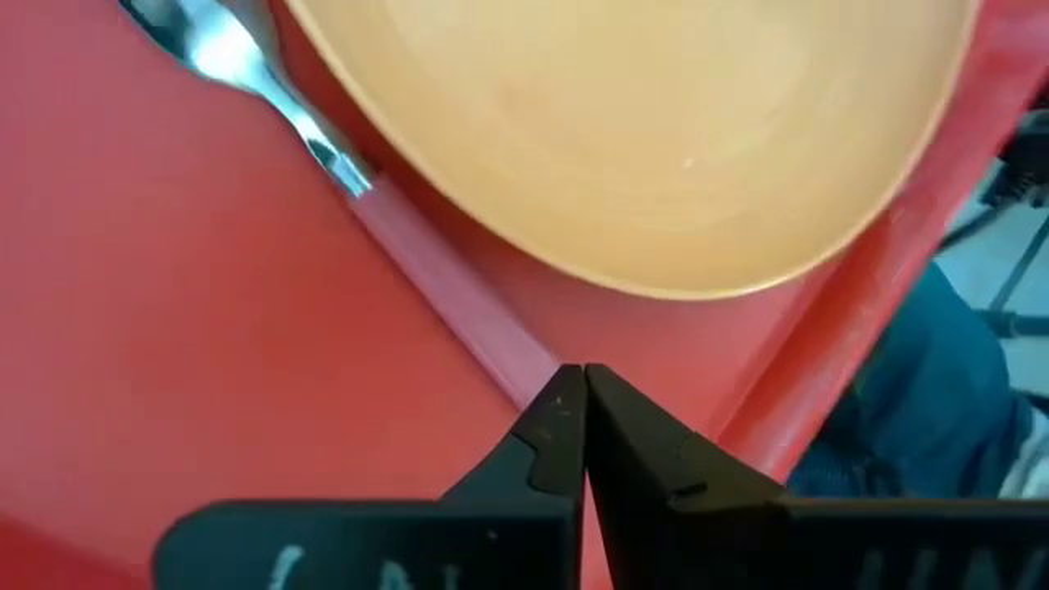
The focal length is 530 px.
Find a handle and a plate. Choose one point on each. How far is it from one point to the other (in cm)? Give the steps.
Handle: at (512, 354), depth ≈ 17.0 cm
Plate: at (679, 140), depth ≈ 16.4 cm
Difference in the image plane ≈ 8.5 cm
Depth difference = 17.0 − 16.4 = 0.6 cm
Straight-line distance = √(difference in the image plane² + depth difference²) = √(8.5² + 0.6²) = 8.5 cm
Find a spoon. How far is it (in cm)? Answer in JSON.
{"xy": [231, 54], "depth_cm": 12.1}
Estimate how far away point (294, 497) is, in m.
0.146
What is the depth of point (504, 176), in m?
0.136
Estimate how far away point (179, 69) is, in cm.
11.9
